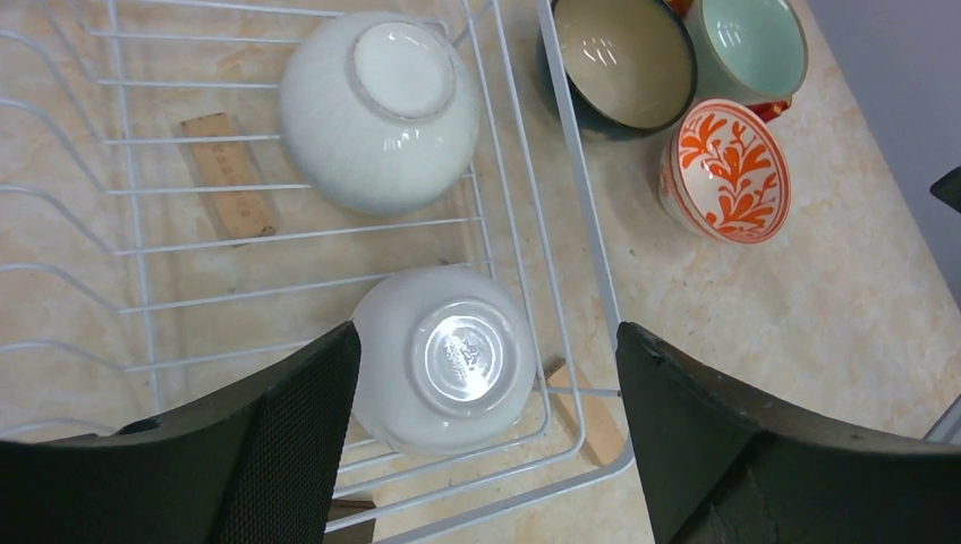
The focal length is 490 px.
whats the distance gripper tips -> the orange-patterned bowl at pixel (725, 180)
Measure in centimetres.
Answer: 34.9
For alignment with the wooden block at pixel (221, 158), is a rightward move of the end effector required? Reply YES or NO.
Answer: NO
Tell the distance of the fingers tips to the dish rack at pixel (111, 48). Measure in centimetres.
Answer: 29.5
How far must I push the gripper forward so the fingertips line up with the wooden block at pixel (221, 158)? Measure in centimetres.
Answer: 14.8
